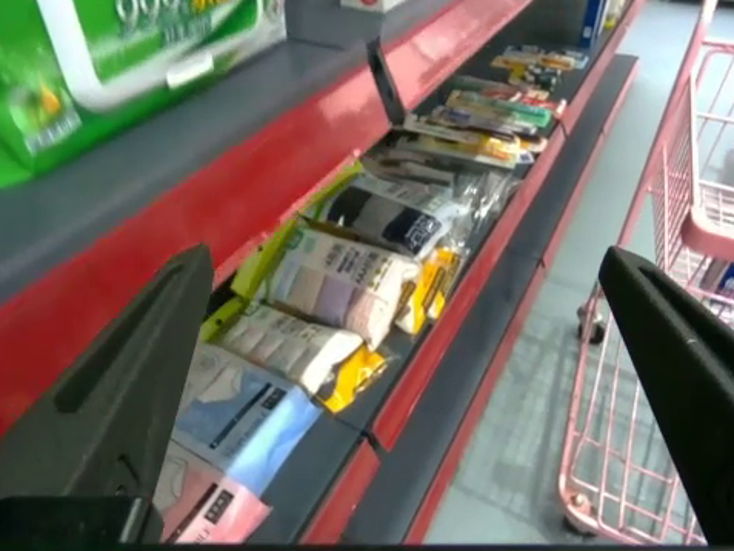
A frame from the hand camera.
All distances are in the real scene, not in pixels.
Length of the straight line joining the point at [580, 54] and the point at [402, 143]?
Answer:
~70.6cm
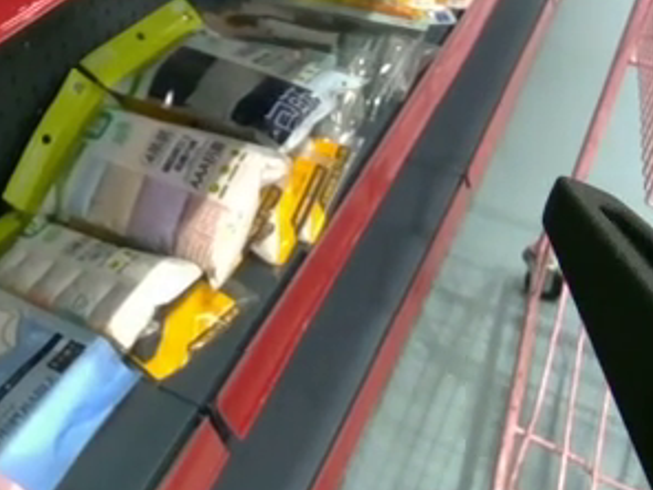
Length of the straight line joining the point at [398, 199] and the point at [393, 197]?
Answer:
~0.8cm
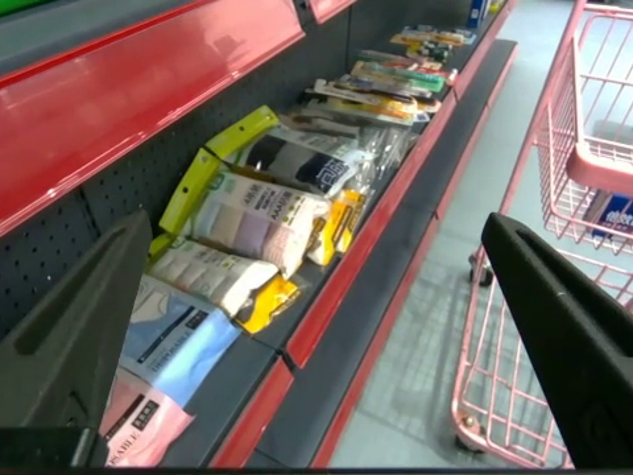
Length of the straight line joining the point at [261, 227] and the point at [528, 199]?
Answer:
~138.0cm
